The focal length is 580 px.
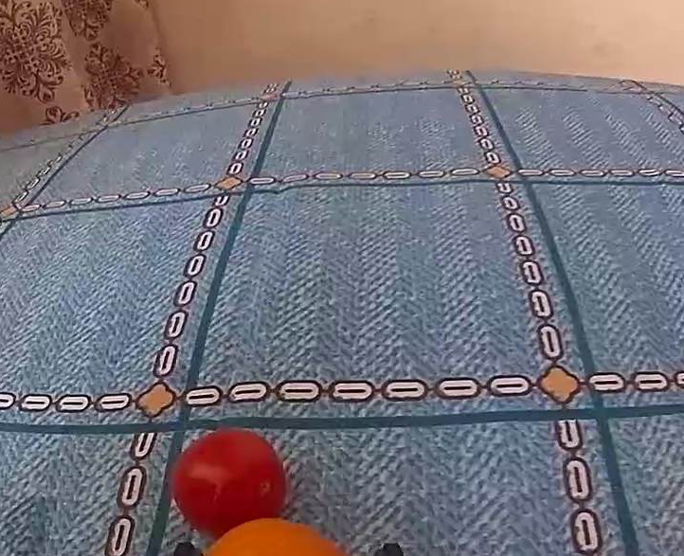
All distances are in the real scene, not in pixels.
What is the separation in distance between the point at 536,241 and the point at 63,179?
0.25 m

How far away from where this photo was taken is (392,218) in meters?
0.24

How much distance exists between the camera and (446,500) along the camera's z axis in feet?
0.46

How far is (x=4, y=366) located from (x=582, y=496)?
20.3 centimetres

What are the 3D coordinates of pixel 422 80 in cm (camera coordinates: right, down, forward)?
(5.5, -13.5, 37.6)

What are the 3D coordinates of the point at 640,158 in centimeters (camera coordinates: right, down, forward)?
(15.3, -6.9, 27.0)

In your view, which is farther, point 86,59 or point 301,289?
point 86,59

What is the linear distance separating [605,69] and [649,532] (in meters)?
0.97

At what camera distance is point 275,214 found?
0.25 metres

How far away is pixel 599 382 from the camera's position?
164 mm

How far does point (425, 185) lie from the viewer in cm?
26.0

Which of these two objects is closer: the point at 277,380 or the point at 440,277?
the point at 277,380

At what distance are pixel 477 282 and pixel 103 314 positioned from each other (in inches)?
5.46

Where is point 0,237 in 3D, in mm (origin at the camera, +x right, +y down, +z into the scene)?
(-173, -29, 265)

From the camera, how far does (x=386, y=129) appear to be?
0.31 metres

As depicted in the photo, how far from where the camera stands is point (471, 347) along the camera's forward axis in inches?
7.08

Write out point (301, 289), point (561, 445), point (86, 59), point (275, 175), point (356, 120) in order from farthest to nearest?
point (86, 59), point (356, 120), point (275, 175), point (301, 289), point (561, 445)

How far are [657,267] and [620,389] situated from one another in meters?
0.07

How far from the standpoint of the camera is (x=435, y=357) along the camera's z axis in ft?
0.58

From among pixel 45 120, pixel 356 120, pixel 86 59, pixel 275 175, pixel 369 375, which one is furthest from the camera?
pixel 86 59

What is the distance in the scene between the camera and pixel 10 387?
0.607 feet

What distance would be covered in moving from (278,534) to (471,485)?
67mm

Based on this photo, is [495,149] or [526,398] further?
[495,149]
